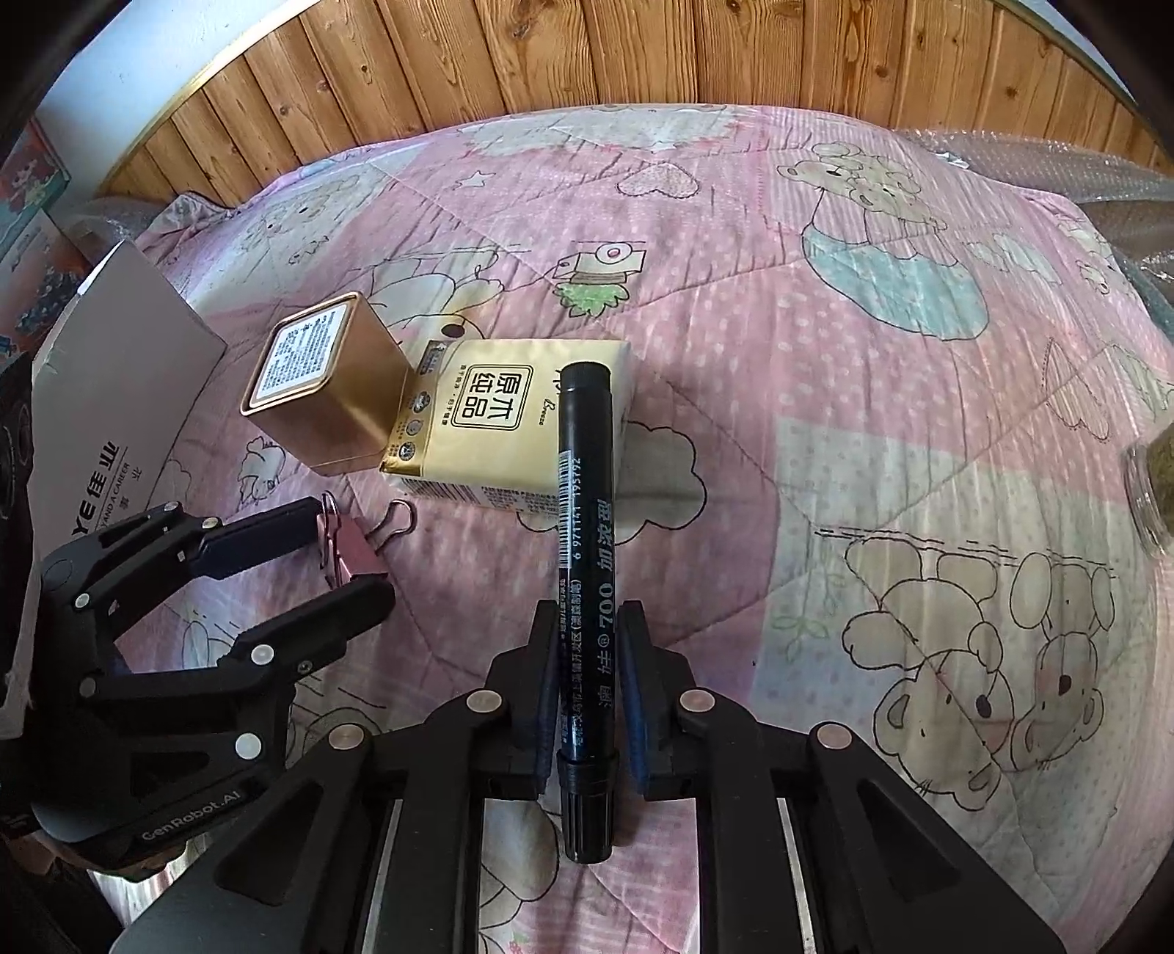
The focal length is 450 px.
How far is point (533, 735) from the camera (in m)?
0.072
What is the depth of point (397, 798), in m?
0.062
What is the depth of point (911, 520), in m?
0.122
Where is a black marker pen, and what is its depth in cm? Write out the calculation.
Pixel: (583, 559)
Endpoints: (559, 613), (615, 613)
Size in the image = 615 − 559 = 56 px
Real size ≈ 1.4 cm
Distance from the camera = focal length × real size / size in the image = 450 × 1.4 / 56 = 11.2 cm
